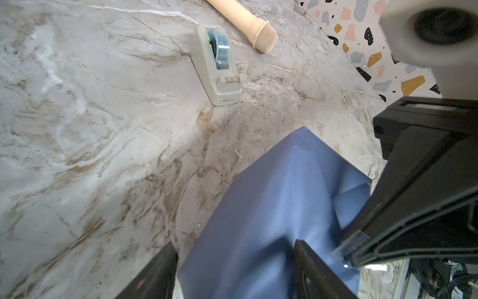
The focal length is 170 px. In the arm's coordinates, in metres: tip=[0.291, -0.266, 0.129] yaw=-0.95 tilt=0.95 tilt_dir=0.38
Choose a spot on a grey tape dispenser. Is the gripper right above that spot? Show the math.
Grey tape dispenser: at (217, 65)
Where the gripper would land: (234, 254)
Offset right in the image ≈ -0.001 m
Offset up in the image ≈ 0.241 m
Image right, in the arm's axes = (cos(yaw), sin(yaw)) = (cos(-0.95), sin(-0.95)) = (0.582, -0.813)
Image up, in the arm's axes = (-sin(yaw), cos(yaw)) = (0.813, 0.582)
Move = offset right * image right + offset up * image up = -0.001 * (0.582, -0.813) + 0.241 * (0.813, 0.582) = (0.195, 0.141) m
Goal = tip + move = (0.291, -0.266) + (0.195, 0.141) = (0.486, -0.125) m
Length of the move = sqrt(0.195^2 + 0.141^2) = 0.241 m
Lined up (within 0.02 m)? 0.241 >= 0.02, so no
